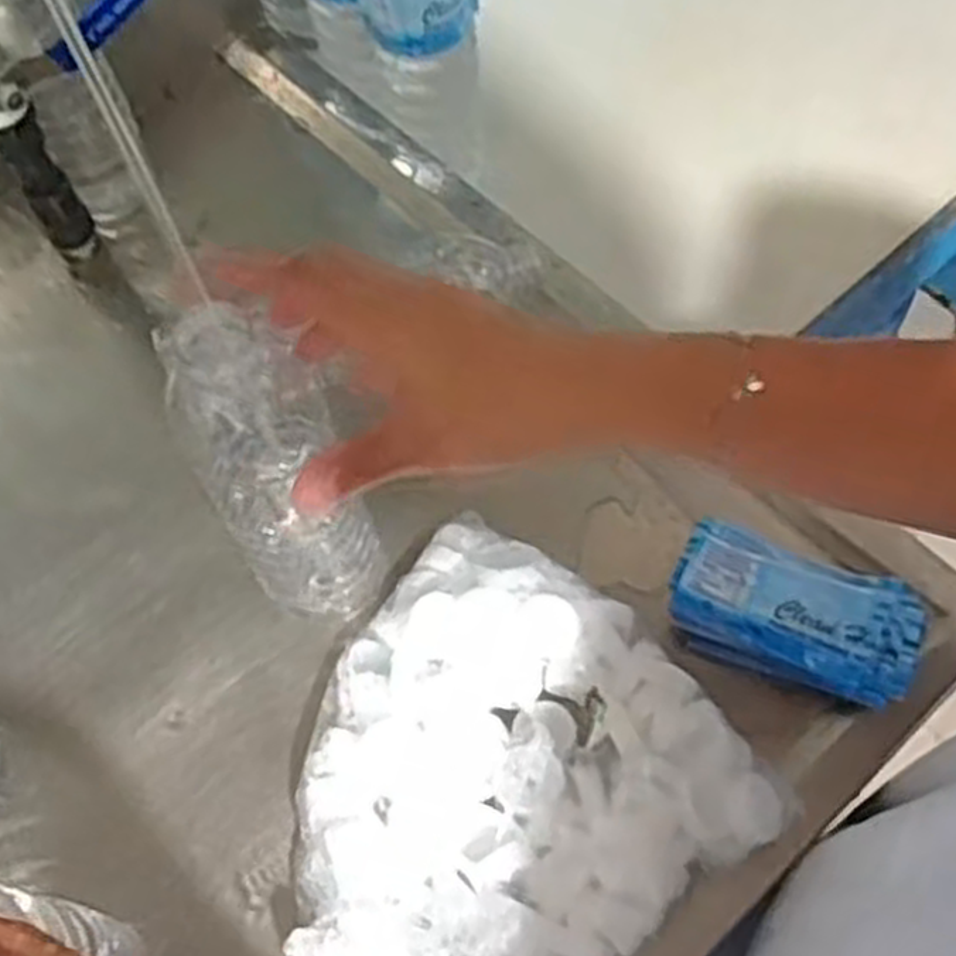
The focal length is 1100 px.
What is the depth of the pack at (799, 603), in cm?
54.6
